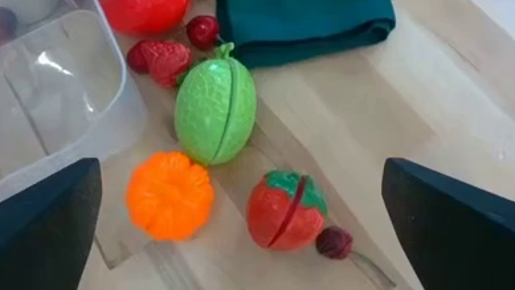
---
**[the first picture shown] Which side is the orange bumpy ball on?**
left

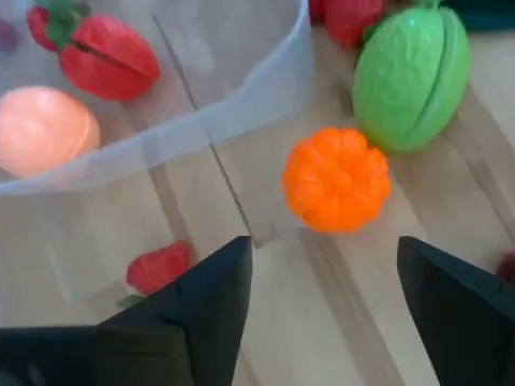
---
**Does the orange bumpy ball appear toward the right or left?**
right

